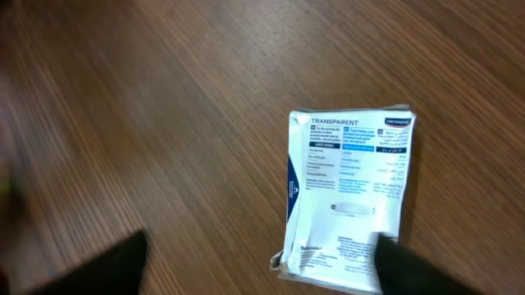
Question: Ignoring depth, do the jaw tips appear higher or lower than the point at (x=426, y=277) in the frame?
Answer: higher

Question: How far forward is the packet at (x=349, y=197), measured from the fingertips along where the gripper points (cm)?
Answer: 6.9cm

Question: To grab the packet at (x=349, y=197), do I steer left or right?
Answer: right

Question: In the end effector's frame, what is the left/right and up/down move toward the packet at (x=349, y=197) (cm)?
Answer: 5.6cm to the right, 2.8cm down

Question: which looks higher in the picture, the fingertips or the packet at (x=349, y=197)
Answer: the packet at (x=349, y=197)

